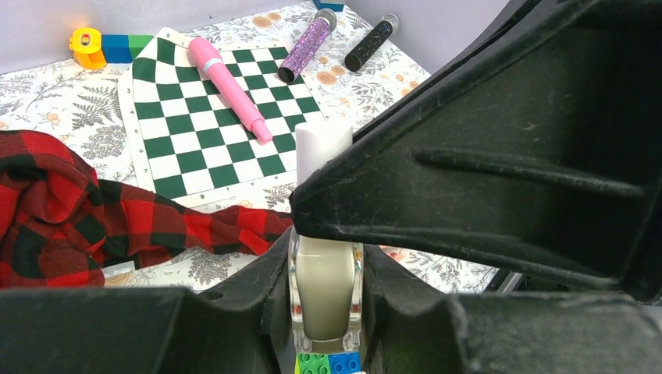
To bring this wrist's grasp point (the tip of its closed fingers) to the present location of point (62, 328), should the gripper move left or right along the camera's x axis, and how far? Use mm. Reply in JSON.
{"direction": "left", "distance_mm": 24}

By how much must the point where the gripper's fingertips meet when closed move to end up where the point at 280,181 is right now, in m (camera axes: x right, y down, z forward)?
(-0.077, -0.033, 0.367)

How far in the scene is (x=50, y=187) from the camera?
303 millimetres

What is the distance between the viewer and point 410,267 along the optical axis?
49.4 cm

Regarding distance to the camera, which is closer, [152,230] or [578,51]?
[578,51]

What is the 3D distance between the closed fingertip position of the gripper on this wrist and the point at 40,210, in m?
0.300

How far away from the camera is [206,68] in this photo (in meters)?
0.566

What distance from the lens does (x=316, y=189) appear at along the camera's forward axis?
0.281 ft

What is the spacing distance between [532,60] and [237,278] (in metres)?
0.086

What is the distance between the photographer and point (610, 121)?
73mm

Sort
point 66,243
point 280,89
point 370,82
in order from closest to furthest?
point 66,243
point 280,89
point 370,82

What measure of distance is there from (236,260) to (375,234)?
38.1 cm

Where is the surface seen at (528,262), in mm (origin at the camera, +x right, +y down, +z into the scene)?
(48, 18, 82)

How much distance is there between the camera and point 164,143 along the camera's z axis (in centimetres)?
49.8

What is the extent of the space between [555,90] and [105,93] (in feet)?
2.027

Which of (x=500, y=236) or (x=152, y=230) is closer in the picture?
(x=500, y=236)

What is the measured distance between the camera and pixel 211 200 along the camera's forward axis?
1.539 ft

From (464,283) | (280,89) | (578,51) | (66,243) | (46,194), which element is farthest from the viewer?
(280,89)

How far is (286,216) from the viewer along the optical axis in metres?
0.432

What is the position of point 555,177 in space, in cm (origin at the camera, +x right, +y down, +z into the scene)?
(5.0, -0.3, 7.5)

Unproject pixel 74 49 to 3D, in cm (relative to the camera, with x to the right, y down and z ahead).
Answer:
(-40.1, -21.9, 51.5)

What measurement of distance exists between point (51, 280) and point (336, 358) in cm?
28.9

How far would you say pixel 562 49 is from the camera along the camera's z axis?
0.068 metres

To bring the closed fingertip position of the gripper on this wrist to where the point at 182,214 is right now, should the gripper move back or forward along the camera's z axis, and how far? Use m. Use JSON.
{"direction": "forward", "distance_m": 0.251}

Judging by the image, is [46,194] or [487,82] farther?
[46,194]

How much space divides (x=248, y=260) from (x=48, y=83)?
41.6 cm
